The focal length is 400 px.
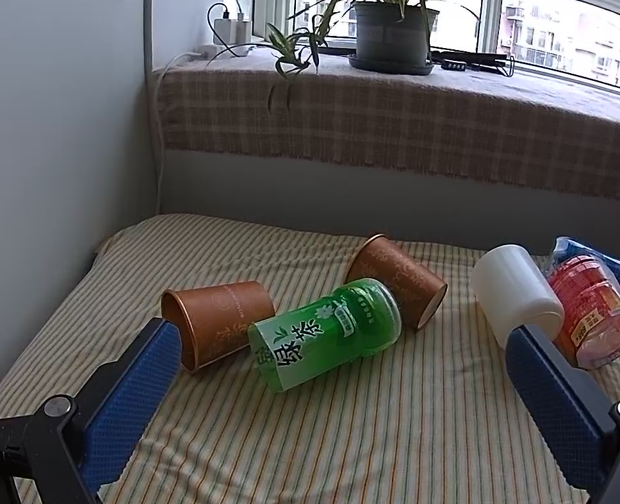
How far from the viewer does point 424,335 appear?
0.365m

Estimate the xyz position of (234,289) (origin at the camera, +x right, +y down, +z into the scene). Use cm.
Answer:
(-6.4, 3.2, 33.1)

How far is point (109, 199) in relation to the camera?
1.757ft

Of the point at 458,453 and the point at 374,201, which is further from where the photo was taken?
the point at 374,201

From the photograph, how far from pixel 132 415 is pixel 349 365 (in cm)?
27.2

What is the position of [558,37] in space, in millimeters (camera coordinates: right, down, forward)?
(837, -714, 999)

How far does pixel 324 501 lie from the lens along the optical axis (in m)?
0.227

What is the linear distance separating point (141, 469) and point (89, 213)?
380 millimetres

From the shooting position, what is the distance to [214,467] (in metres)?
0.246

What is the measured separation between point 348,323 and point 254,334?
0.240 feet

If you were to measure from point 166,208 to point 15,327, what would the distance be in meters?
0.367

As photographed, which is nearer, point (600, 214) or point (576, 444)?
point (576, 444)

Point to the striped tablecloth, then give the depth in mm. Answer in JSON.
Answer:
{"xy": [403, 449], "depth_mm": 263}

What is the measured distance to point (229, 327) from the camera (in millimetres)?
309

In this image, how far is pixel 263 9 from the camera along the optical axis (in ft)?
3.515

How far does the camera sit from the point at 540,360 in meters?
0.085

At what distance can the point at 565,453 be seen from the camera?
67mm

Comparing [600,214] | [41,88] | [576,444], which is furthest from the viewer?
[600,214]
